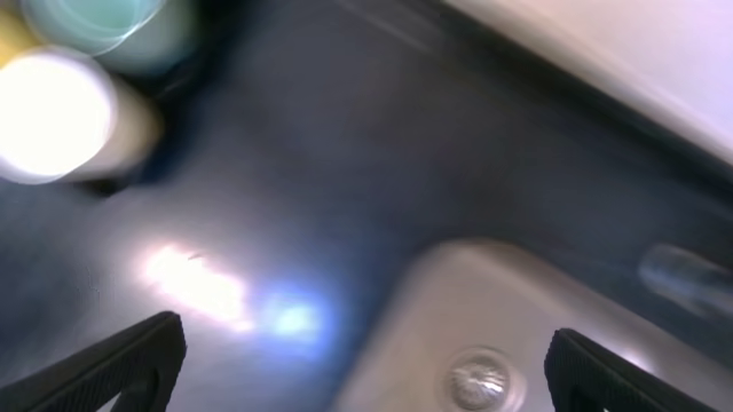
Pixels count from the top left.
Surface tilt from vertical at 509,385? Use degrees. 87
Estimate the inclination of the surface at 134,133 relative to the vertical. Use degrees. 5
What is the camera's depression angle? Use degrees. 87
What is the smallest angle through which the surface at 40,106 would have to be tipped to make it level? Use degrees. 1
